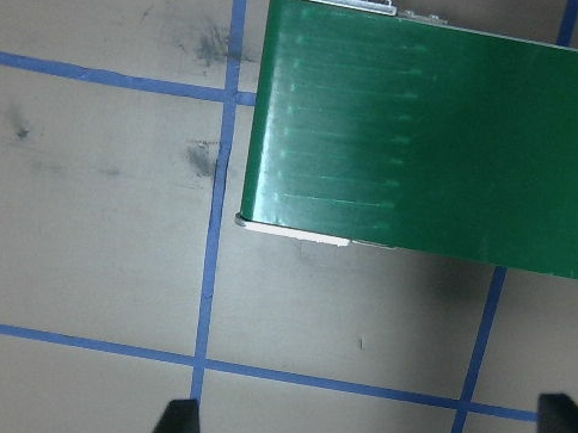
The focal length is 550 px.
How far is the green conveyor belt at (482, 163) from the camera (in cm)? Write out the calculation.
Actual span ≈ 15.0 cm
Endpoints: (465, 258), (505, 38)
Apparent span = √((505 - 465)² + (258 - 38)²) = 224 px
Distance = focal length × actual span / apparent span = 550 × 15.0 / 224 = 36.8 cm
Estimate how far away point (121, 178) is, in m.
0.46
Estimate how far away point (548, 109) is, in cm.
36.3
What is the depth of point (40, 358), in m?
0.50
